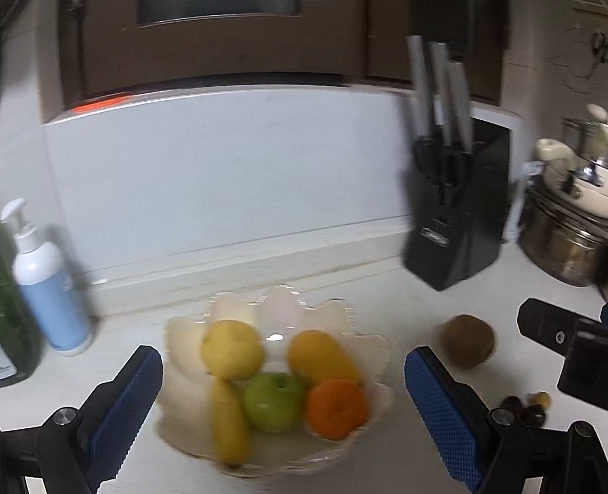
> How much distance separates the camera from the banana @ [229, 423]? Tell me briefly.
I'd estimate 8 inches.
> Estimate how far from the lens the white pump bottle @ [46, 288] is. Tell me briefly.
It's 10 inches away.
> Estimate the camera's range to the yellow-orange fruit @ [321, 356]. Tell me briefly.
The camera is 10 inches from the yellow-orange fruit @ [321, 356].
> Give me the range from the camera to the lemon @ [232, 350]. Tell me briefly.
Looks like 10 inches.
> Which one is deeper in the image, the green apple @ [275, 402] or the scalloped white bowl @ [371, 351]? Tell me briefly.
The scalloped white bowl lies farther out.
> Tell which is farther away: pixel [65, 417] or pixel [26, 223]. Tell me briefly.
The more distant is pixel [26, 223].
